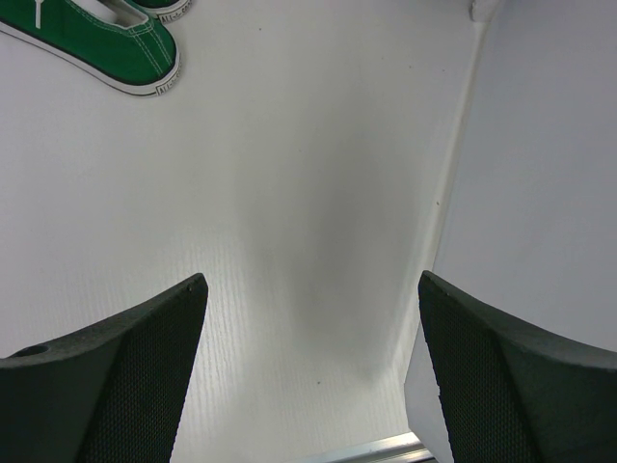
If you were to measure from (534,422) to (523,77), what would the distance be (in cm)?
41.1

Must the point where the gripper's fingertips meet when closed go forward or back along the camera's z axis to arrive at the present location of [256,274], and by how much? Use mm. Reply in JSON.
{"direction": "forward", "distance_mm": 185}

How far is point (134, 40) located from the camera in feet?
0.903

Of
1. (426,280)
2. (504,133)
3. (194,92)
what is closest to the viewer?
(426,280)

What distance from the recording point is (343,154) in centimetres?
35.3

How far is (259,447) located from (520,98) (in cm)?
41.8

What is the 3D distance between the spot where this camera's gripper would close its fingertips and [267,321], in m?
0.197

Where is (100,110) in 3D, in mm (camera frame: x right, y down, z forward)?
(-186, -107, 325)

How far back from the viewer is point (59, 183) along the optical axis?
0.316 meters

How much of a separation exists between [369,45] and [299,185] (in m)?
0.155

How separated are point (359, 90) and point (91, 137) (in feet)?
0.800

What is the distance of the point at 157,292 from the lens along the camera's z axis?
0.321m

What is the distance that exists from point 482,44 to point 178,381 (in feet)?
1.360

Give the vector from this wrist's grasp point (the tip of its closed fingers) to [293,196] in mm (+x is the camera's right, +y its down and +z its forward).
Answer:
(-17, -52, 194)

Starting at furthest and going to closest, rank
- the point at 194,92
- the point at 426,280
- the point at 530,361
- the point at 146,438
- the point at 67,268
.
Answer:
1. the point at 194,92
2. the point at 67,268
3. the point at 426,280
4. the point at 146,438
5. the point at 530,361

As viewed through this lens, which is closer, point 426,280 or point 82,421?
point 82,421

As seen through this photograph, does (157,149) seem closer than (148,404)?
No

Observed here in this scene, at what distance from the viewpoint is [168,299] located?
113 mm

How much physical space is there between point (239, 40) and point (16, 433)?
0.356 meters

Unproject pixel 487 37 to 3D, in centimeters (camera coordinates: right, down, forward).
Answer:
(17.7, -20.1, 38.2)

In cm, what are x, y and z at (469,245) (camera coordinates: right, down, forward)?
(15.1, 1.2, 36.5)

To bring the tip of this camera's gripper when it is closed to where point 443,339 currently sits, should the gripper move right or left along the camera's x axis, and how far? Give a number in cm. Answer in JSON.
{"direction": "right", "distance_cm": 4.2}

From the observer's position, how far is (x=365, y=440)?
1.110ft

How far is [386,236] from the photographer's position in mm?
353

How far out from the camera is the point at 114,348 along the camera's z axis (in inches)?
3.20

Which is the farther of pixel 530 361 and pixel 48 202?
pixel 48 202

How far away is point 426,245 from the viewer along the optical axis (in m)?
0.358
